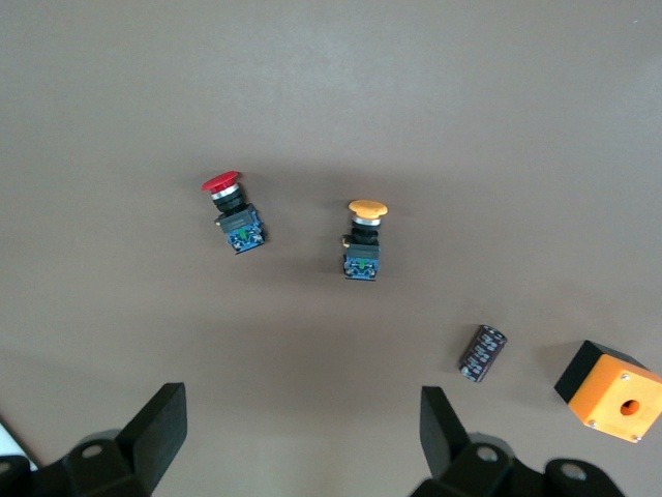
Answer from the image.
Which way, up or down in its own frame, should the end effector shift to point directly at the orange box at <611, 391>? down
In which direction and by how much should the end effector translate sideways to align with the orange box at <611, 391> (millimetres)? right 315 millimetres
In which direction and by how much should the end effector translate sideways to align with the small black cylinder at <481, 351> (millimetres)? right 183 millimetres
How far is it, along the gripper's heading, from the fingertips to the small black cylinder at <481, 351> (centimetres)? 28.4 centimetres
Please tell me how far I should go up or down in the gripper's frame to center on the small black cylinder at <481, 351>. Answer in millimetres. down 90 millimetres
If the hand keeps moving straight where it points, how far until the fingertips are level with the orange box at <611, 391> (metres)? 0.251 metres
